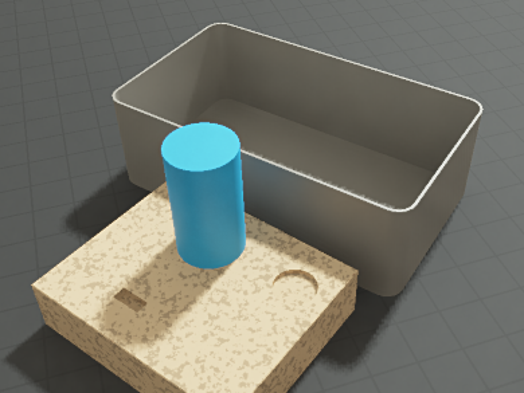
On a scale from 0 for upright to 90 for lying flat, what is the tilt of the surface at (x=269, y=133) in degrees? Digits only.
90
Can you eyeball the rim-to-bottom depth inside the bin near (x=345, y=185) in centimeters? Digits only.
6
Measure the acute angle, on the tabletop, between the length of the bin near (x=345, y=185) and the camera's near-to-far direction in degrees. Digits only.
55
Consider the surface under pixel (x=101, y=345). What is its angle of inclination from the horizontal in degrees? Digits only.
90
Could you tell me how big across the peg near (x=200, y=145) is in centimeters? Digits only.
4
